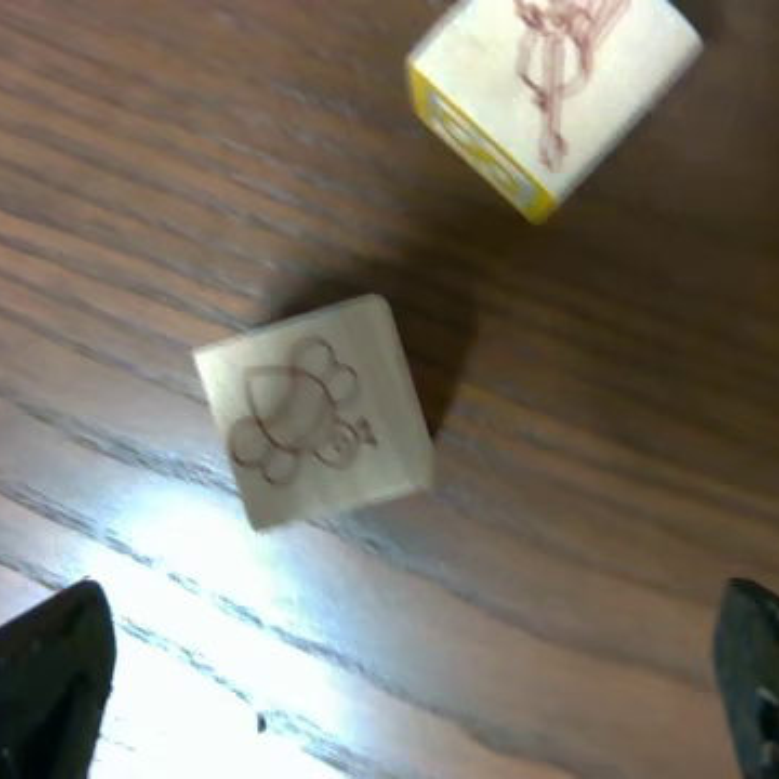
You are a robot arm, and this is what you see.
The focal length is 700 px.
[request] Looking at the image, how far left or right of the fingertips is the pale engraved cube at <312, 412> (centimetres)?
[reply] Left by 1.4 centimeters.
[request] whats the distance gripper tips -> the yellow-edged cube at <550, 87>
Measure in centimetres.
[reply] 8.1 centimeters.
[request] How far to go forward till I'm level with the pale engraved cube at <312, 412> (centimetres)?
[reply] 2.4 centimeters.
[request] In the end effector frame, what up/down move lines me up with the pale engraved cube at <312, 412> (centimetres)?
[reply] Up by 2.3 centimeters.
